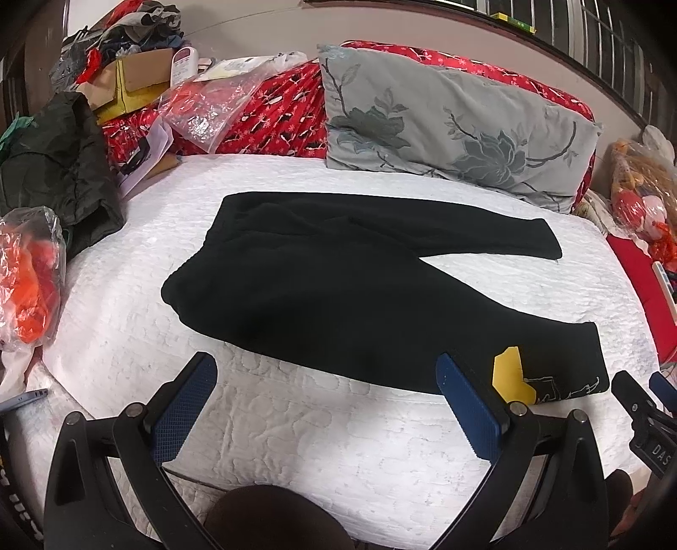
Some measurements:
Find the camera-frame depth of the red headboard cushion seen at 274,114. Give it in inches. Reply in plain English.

From the lens, the red headboard cushion seen at 274,114 is about 20.8 in away.

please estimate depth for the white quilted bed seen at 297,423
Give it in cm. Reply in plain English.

The camera sees the white quilted bed seen at 297,423 at a depth of 17.5 cm.

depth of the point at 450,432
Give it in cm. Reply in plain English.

The point at 450,432 is at a depth of 16.7 cm.

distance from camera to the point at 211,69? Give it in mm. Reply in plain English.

From the lens, the point at 211,69 is about 520 mm away.

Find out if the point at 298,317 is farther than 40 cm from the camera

no

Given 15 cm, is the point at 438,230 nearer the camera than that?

no

